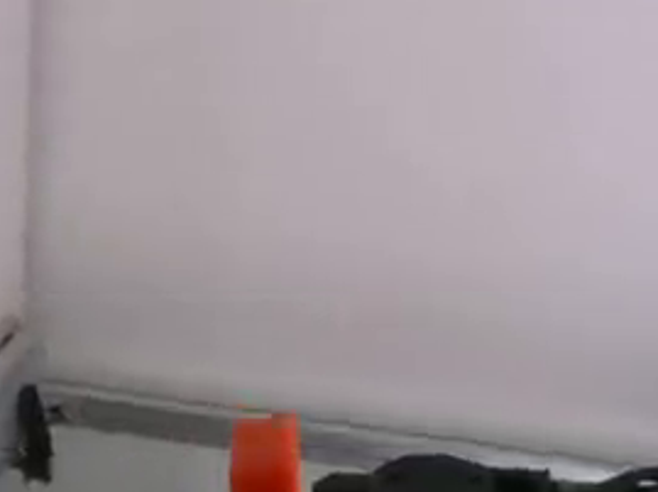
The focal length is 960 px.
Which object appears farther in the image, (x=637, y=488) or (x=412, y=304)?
(x=412, y=304)

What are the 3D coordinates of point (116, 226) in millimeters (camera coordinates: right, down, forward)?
(-221, -21, 985)

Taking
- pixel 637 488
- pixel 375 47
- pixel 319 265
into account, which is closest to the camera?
pixel 637 488

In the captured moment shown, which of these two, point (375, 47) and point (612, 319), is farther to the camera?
point (612, 319)

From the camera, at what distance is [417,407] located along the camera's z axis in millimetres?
1039

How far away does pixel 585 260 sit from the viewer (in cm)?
97.6

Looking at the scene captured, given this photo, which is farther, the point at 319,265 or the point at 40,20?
the point at 319,265

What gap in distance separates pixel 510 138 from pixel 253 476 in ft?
2.90

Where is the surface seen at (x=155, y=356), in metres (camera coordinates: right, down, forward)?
(-0.188, 0.119, 1.030)

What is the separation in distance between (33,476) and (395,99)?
1.719 ft

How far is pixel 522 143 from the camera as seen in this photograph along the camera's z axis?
0.94 m

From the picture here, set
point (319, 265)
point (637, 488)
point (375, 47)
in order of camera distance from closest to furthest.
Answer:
point (637, 488)
point (375, 47)
point (319, 265)

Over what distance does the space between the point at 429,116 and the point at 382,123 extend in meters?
0.05

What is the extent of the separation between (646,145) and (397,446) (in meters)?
0.40

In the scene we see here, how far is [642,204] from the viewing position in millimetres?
953

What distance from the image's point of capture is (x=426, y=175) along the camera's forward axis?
95.4 centimetres

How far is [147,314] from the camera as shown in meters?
1.01

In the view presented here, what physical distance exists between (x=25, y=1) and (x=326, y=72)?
11.65 inches

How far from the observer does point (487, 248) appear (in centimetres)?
97.7

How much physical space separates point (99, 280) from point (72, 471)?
0.678 ft

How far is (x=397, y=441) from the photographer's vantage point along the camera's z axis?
1012mm

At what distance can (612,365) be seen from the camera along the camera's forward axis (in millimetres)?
1011

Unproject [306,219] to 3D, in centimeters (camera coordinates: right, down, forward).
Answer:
(-2.3, -2.8, 97.5)
